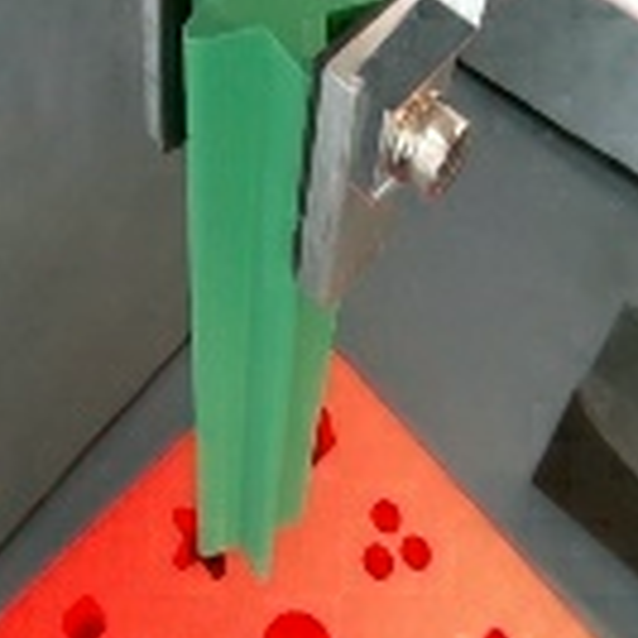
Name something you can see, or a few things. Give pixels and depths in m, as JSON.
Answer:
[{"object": "board", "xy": [93, 626], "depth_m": 0.371}]

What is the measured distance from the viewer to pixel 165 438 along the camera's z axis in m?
0.47

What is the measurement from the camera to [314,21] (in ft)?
0.40

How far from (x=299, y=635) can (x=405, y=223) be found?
268 millimetres

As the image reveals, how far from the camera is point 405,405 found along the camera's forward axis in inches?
19.54

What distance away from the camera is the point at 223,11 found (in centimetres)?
12.2

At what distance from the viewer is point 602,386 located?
510mm

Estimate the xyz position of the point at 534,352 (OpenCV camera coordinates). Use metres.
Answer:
(0.142, 0.017, 0.527)

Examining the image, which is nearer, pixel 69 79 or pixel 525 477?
pixel 69 79

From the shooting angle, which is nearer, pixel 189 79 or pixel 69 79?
pixel 189 79

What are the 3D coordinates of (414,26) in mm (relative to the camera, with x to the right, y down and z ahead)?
(14, -32, 113)

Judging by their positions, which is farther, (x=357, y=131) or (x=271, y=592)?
(x=271, y=592)

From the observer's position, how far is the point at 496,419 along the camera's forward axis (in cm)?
49.8

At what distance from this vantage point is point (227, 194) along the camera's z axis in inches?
5.43

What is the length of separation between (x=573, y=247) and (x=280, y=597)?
1.049 feet

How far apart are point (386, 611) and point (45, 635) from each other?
167mm

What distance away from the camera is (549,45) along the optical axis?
2.066ft

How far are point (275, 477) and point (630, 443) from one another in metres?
0.36
